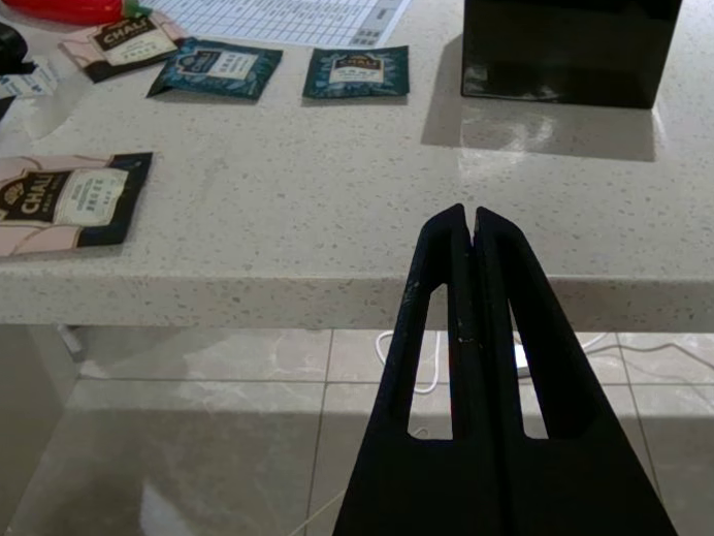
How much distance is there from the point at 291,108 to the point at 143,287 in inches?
7.12

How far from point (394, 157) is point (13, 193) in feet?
0.717

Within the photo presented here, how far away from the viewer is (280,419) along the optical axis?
4.338ft

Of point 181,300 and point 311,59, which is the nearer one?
point 181,300

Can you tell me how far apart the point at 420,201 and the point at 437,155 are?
5.0 centimetres

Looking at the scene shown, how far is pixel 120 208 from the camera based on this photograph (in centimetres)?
38.4

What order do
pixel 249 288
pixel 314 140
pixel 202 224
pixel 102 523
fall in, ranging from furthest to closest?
1. pixel 102 523
2. pixel 314 140
3. pixel 202 224
4. pixel 249 288

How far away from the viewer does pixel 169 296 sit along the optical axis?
0.358 metres

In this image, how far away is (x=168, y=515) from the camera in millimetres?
1203

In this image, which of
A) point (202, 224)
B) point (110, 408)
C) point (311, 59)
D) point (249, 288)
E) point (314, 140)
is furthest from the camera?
point (110, 408)

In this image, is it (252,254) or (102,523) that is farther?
(102,523)

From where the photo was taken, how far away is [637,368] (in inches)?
52.93

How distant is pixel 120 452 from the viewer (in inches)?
51.21

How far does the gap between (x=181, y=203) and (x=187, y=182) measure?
0.021 meters

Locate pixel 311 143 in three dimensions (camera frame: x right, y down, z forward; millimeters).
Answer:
(-29, -80, 437)

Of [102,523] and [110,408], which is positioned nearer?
[102,523]

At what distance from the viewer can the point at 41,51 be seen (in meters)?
0.557

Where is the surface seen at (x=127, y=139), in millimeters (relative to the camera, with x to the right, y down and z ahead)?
(-149, -83, 449)

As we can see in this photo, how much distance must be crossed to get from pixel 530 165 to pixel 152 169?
0.232 m

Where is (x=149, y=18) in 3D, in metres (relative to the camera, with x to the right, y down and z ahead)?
(-0.171, -0.206, 0.567)

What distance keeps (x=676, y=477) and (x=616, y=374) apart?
234mm

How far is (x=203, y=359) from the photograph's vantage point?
1.449 m

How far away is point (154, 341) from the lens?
1478 millimetres
